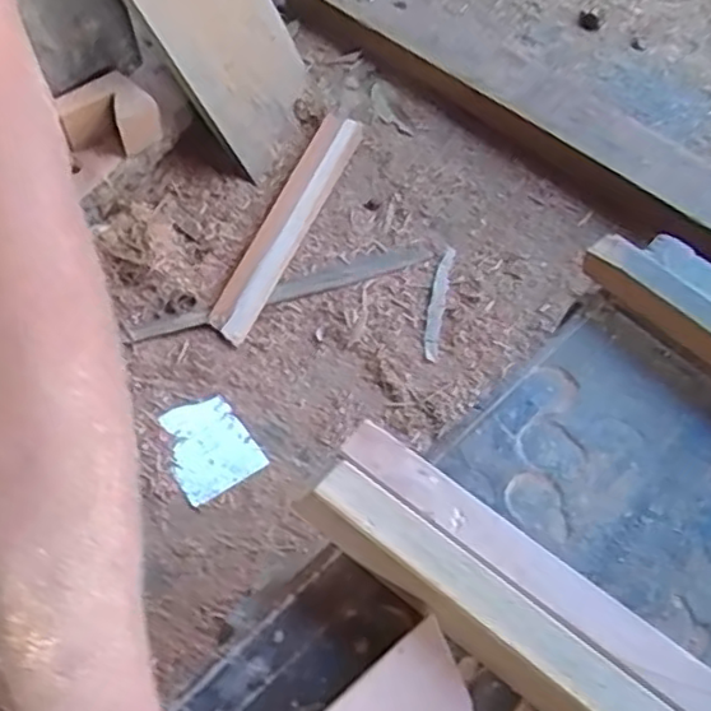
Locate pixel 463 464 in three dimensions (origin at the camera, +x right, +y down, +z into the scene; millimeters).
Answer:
(67, 68, 475)

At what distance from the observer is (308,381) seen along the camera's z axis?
1068 mm

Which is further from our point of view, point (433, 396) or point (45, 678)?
point (433, 396)

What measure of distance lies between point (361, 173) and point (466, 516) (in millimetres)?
1014

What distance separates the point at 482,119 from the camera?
1.38 meters

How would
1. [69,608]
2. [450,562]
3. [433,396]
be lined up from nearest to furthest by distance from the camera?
[69,608] < [450,562] < [433,396]

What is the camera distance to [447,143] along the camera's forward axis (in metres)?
1.37

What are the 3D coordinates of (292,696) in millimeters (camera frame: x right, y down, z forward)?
(-33, 178, 396)

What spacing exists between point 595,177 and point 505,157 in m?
0.17

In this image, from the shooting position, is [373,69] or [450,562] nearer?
[450,562]

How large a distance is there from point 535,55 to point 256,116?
612 mm

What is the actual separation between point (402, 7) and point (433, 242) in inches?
22.76

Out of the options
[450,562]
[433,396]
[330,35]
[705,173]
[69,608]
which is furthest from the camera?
[330,35]

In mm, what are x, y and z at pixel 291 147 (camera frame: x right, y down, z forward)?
(-113, -366, 1333)

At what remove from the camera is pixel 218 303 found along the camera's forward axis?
1.14m

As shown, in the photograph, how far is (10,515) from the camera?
263 millimetres

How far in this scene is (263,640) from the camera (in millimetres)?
409

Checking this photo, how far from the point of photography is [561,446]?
19.13 inches

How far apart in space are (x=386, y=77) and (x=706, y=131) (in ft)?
2.02

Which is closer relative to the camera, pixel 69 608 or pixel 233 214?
pixel 69 608

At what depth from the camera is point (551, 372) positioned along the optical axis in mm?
519

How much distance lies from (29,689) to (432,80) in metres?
1.34

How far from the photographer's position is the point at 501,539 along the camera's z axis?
0.39m
